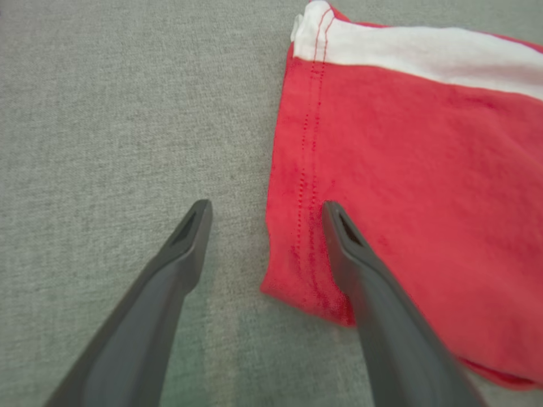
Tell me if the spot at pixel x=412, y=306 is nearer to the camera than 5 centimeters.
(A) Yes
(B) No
B
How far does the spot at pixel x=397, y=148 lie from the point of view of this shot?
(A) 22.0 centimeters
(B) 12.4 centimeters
B
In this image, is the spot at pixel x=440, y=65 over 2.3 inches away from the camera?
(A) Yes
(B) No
A
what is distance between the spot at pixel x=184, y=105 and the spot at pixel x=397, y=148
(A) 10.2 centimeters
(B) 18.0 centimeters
A
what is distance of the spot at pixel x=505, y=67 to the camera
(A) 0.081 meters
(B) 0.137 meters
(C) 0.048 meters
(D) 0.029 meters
B
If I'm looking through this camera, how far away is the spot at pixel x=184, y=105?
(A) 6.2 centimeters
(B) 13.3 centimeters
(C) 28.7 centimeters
B
